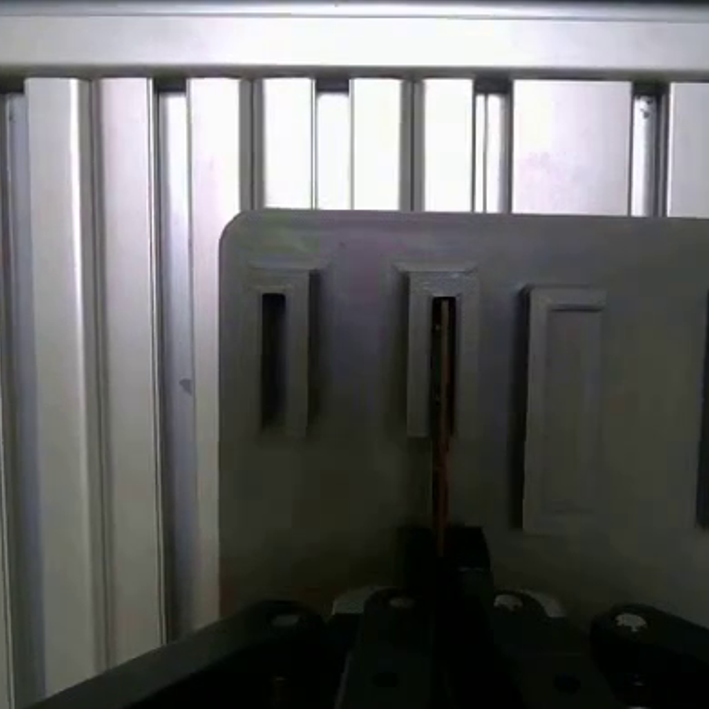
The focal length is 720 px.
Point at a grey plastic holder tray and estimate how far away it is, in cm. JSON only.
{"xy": [670, 447], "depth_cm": 17.4}
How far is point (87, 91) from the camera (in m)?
0.173
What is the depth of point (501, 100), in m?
0.177
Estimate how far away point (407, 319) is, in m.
0.169
